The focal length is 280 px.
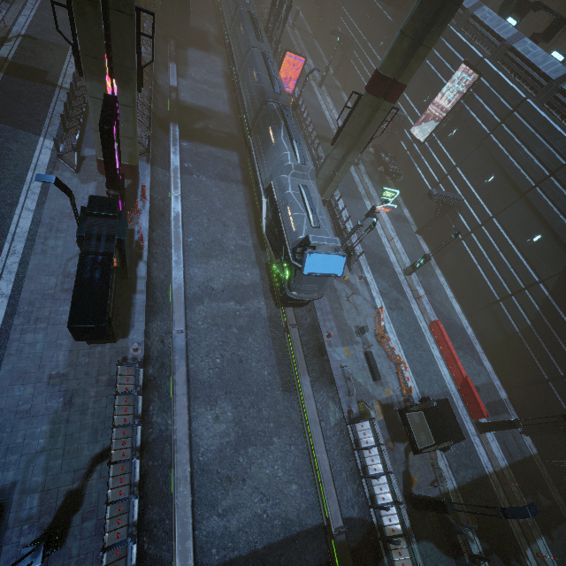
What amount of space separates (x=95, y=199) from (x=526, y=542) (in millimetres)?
28414

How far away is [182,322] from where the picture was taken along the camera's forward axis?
1509cm

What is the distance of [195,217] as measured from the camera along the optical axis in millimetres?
19938

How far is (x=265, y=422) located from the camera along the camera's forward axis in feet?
48.6

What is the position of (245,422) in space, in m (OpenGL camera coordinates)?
(-1.92, -7.11, -14.45)

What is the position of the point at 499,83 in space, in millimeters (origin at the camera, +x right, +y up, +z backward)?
(16977, 15657, -22219)

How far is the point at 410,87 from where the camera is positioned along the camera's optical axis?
30188 millimetres

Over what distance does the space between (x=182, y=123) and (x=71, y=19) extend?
1360 centimetres

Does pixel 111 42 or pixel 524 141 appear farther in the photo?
pixel 524 141

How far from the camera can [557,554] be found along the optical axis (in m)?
16.1

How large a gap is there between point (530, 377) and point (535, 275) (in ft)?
23.7

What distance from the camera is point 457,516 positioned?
15.0 metres

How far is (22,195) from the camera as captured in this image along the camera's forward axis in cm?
1490

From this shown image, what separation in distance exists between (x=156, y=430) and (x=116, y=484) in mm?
2527

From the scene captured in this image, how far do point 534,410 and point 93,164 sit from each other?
3378cm

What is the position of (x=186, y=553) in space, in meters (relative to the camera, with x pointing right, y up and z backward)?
(-3.65, -10.18, -10.66)

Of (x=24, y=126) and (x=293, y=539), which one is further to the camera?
(x=24, y=126)

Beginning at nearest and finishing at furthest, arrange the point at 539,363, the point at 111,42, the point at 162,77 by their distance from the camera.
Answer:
1. the point at 111,42
2. the point at 539,363
3. the point at 162,77

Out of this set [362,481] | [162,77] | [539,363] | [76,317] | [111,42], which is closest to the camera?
[76,317]

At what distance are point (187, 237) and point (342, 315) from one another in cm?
1166

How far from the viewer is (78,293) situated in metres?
9.98

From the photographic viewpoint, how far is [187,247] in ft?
60.5

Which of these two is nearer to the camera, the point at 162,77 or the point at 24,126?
the point at 24,126
